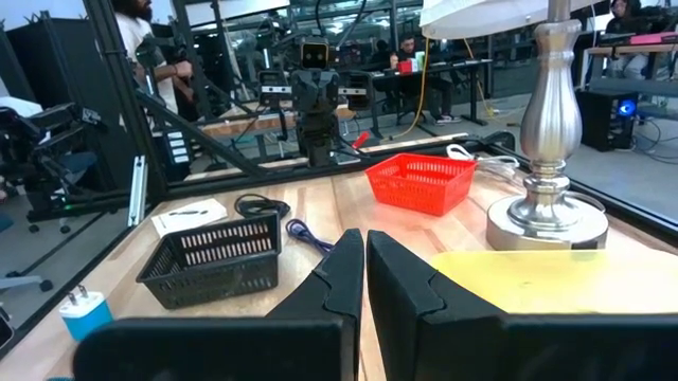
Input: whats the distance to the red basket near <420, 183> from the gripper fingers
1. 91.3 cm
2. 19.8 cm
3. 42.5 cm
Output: 3
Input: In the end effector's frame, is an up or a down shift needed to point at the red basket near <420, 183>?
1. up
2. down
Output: 2
